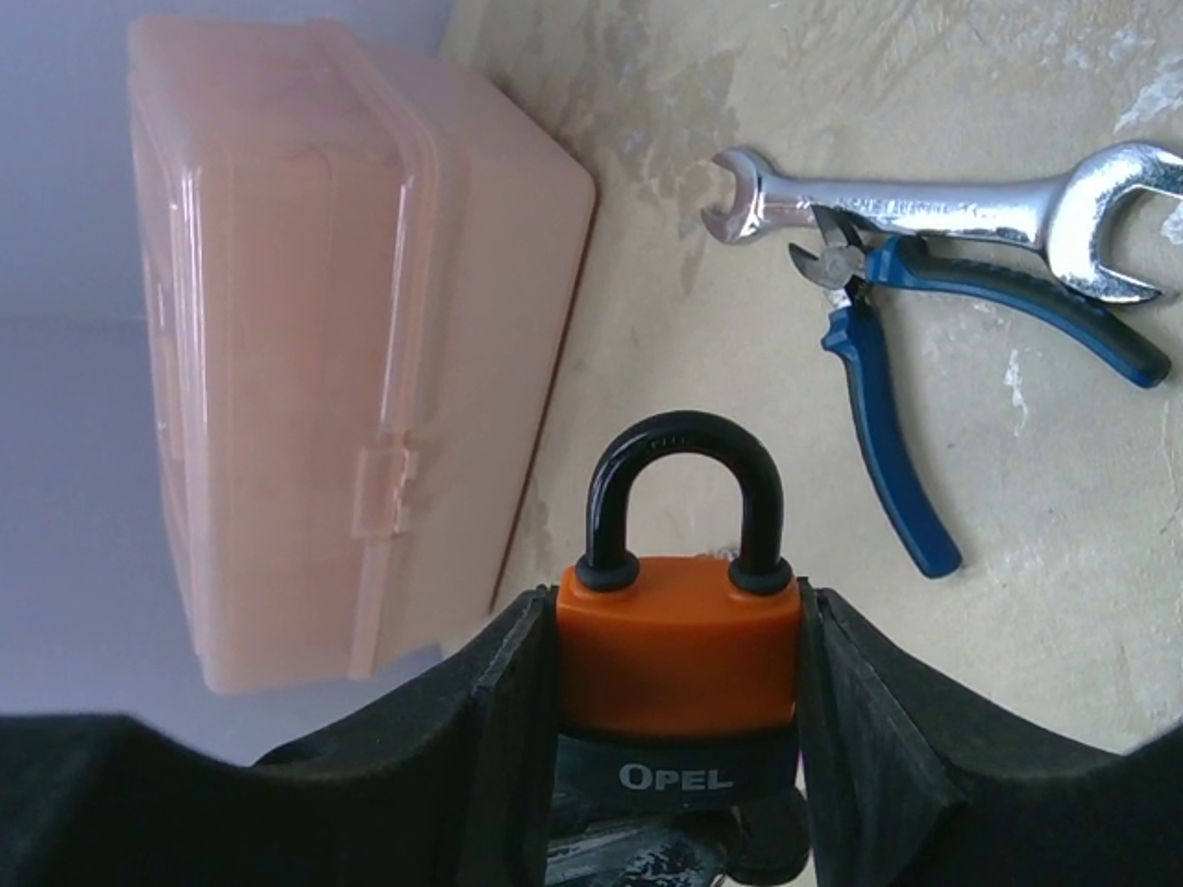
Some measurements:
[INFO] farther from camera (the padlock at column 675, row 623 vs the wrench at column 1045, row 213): the wrench
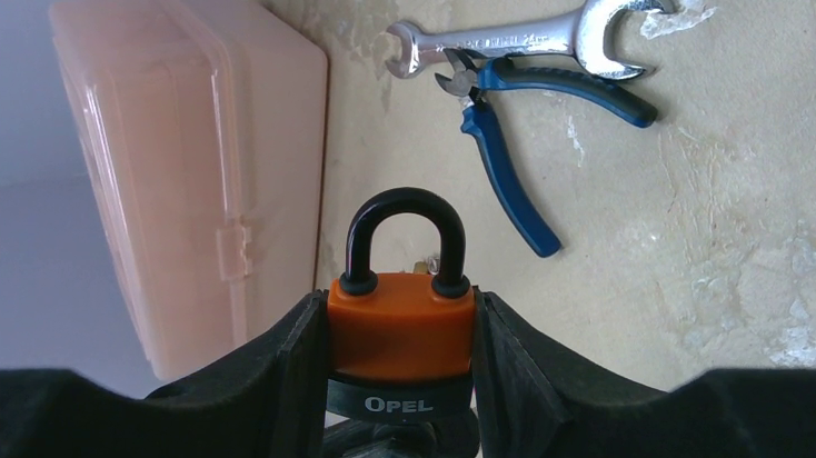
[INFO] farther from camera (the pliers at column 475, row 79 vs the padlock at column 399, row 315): the pliers
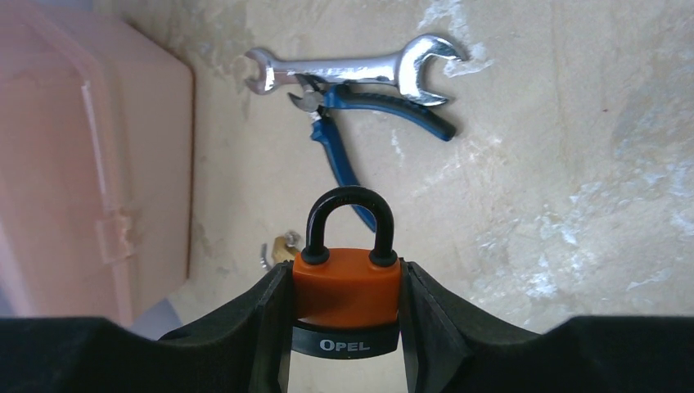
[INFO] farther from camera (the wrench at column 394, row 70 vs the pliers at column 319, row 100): the pliers
